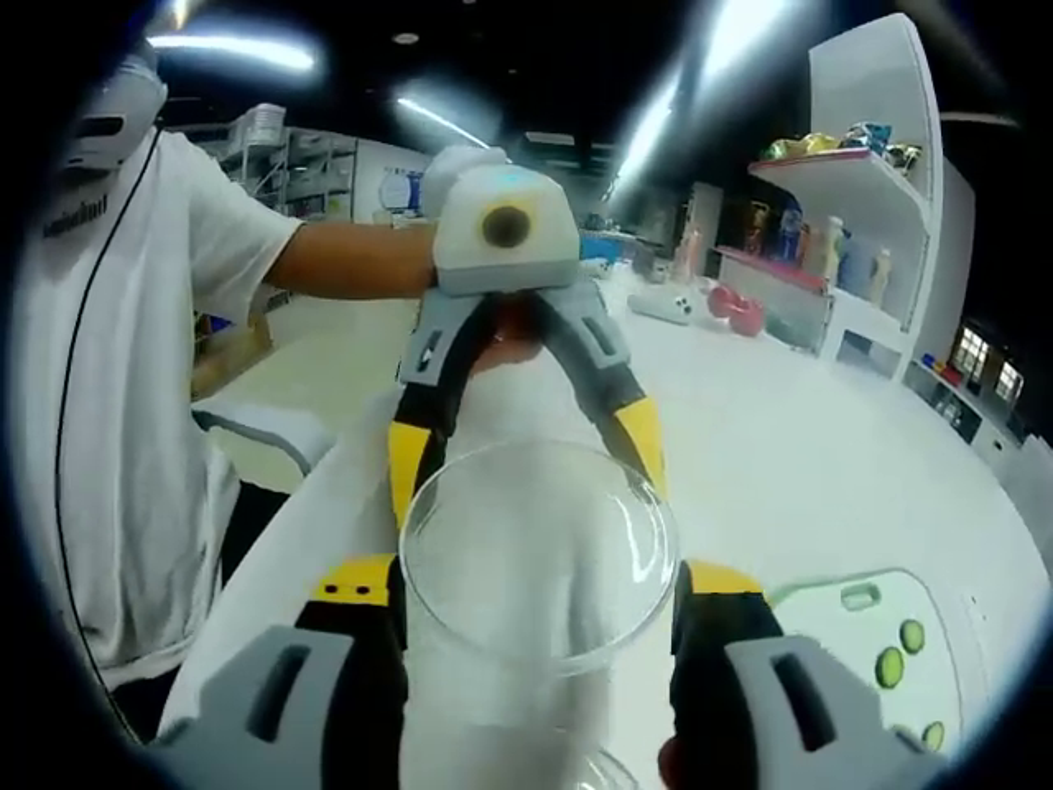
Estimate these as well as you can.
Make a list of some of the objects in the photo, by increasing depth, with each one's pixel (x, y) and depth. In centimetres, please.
- white chair: [300, 435]; 33.7 cm
- red apple: [723, 300]; 57.8 cm
- red apple: [749, 321]; 58.2 cm
- white shelf: [785, 272]; 69.6 cm
- white shelf: [305, 145]; 281.4 cm
- white shelf: [321, 186]; 330.0 cm

